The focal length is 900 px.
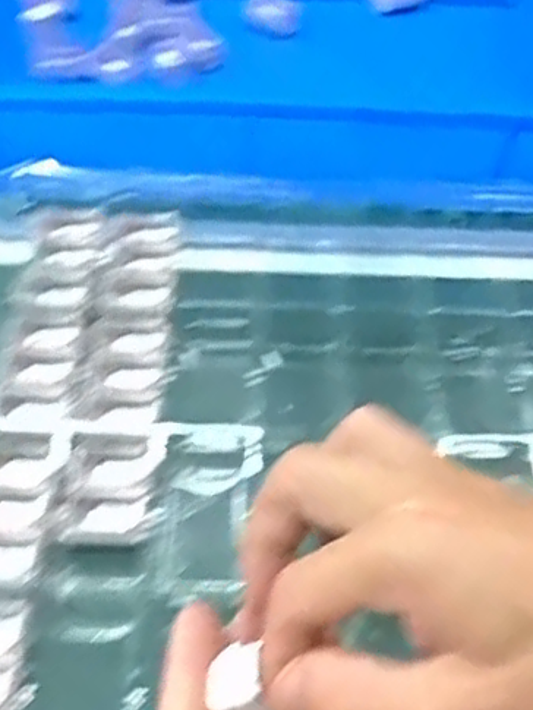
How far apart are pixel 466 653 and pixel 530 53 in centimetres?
53.6

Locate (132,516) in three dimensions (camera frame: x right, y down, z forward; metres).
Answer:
(-0.057, 0.069, 0.383)

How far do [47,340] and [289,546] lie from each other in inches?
8.60

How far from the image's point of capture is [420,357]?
18.31 inches

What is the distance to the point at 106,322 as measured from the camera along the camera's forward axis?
1.497ft

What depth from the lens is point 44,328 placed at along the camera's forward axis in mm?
456

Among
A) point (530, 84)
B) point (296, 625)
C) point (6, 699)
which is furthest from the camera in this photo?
point (530, 84)

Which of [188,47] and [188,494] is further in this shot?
[188,47]

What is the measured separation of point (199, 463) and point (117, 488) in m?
0.04

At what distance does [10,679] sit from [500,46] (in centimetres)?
54.5

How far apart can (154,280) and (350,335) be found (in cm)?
10.6

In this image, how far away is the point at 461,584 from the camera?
21.8cm

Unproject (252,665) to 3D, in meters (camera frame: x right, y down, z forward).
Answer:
(-0.004, 0.092, 0.262)

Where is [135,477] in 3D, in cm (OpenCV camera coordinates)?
(-5.8, 5.5, 39.6)

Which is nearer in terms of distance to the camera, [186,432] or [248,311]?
[186,432]

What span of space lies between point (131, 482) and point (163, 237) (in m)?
0.15

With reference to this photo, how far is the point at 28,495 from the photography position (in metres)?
0.39

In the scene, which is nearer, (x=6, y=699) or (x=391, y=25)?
(x=6, y=699)

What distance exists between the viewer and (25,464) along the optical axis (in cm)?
40.0

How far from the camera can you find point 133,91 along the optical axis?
0.62 meters

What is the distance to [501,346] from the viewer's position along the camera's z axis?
46.3 cm

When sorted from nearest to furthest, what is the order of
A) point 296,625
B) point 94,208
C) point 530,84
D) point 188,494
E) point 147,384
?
point 296,625
point 188,494
point 147,384
point 94,208
point 530,84

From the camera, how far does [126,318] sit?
0.46 meters
